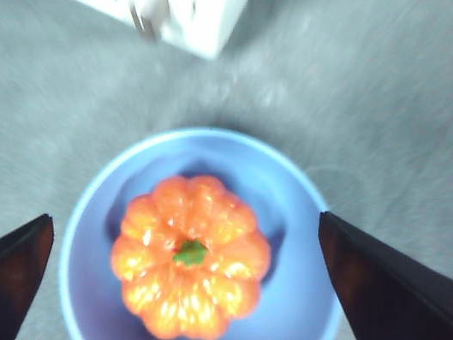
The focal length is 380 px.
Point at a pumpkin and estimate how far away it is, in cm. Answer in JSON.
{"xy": [192, 258], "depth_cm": 18.3}
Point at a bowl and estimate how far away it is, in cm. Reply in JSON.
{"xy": [98, 203], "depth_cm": 20.4}
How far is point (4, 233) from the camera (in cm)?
24.6
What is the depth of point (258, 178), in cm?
22.8
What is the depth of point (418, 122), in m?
0.25
